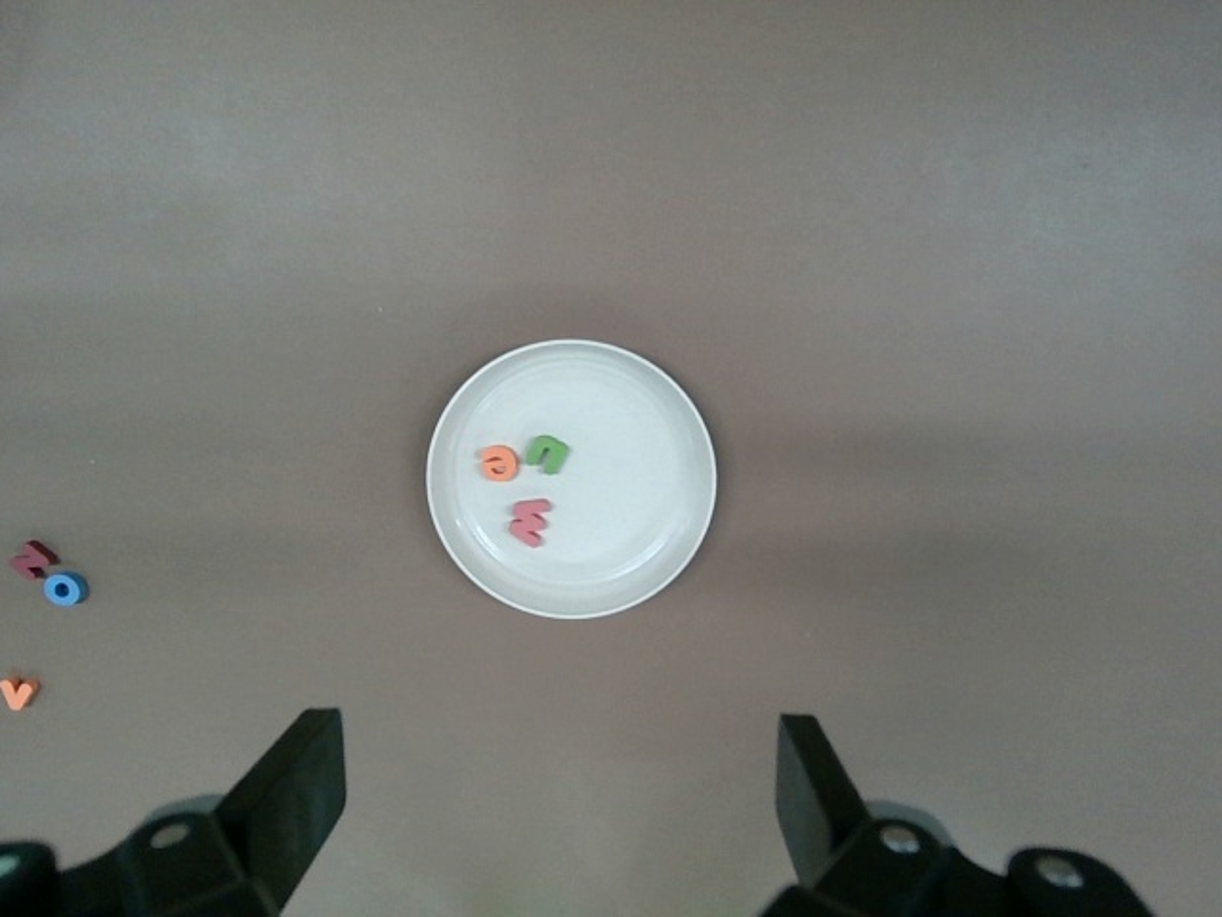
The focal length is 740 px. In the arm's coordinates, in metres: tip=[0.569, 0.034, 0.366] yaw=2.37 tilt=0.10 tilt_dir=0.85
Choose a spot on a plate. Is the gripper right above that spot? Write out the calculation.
Plate: at (617, 526)
Where the gripper would land: (592, 437)
Error right in the picture ≈ 0.017 m
Error up in the picture ≈ -0.067 m
Picture right, in the arm's axes = (cos(yaw), sin(yaw)) = (cos(2.37), sin(2.37)) = (-0.717, 0.697)
Picture up, in the arm's axes = (-sin(yaw), cos(yaw)) = (-0.697, -0.717)
Move = error right × picture right + error up × picture up = 0.017 × (-0.717, 0.697) + (-0.067) × (-0.697, -0.717) = (0.035, 0.060) m
Goal = tip + move = (0.569, 0.034) + (0.035, 0.060) = (0.604, 0.094) m
Length of the move = √(0.035² + 0.060²) = 0.069 m
Lined up (within 0.02 m)? 0.069 ≥ 0.02, so no
